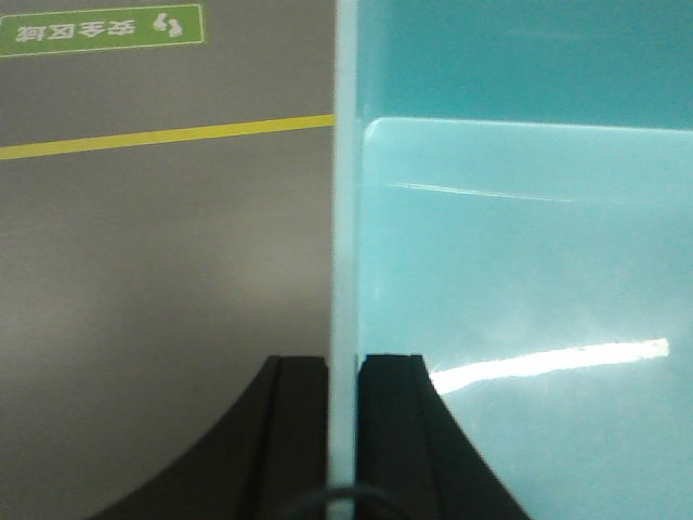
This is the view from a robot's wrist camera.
The picture puts the blue bin seen at <520, 250> at a depth of 20.7 cm.
The distance of the blue bin seen at <520, 250> from the point at <552, 102> is about 6.0 cm.
Comparing the point at <620, 472> with the point at <570, 96>, the nearer to the camera is the point at <620, 472>.
The camera depth at the point at <336, 274> is 10.3 cm.
The camera depth at the point at <552, 102> is 21.3 cm.
Seen from the camera, the point at <362, 231> lies at a depth of 20.7 cm.
